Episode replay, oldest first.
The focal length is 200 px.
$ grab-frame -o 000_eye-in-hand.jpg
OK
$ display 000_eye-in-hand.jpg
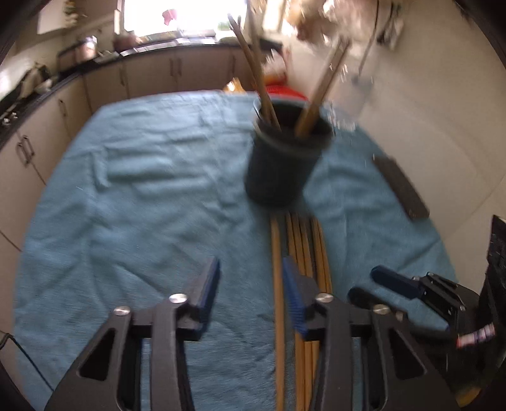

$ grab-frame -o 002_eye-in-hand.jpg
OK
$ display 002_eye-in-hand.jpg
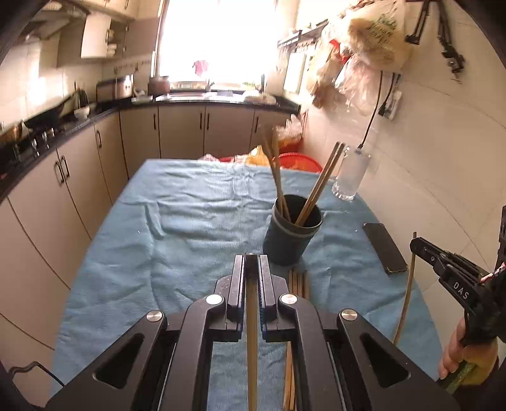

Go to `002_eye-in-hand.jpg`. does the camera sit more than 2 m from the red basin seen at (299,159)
no
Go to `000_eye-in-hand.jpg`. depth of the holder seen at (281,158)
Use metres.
about 0.168 m
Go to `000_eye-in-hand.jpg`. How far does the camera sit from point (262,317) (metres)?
about 0.152 m
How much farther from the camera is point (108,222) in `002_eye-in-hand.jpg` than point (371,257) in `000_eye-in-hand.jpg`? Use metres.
0.128 m
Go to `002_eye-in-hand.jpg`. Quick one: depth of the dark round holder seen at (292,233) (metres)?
about 0.280 m
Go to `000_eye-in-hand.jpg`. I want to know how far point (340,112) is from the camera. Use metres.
about 0.401 m
